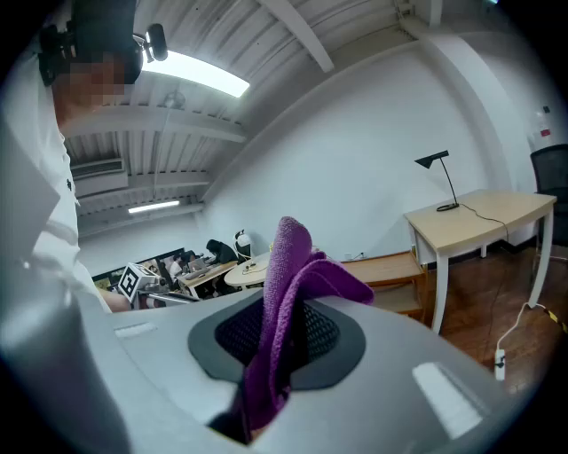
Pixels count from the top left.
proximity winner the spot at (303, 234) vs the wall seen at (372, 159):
The spot at (303, 234).
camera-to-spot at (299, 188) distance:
1.81 meters.
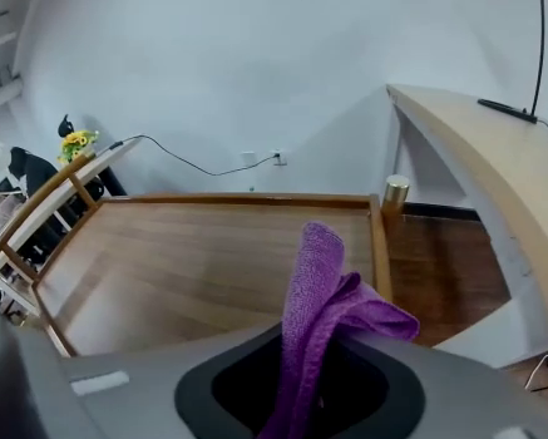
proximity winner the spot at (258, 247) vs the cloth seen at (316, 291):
The cloth seen at (316, 291).
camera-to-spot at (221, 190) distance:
1.36 meters.
